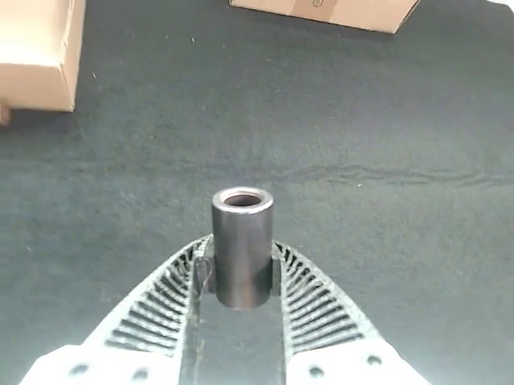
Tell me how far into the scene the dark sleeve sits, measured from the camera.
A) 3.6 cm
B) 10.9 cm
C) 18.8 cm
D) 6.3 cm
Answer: B)
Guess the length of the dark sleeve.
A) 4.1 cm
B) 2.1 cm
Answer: A)
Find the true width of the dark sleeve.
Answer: 1.9 cm
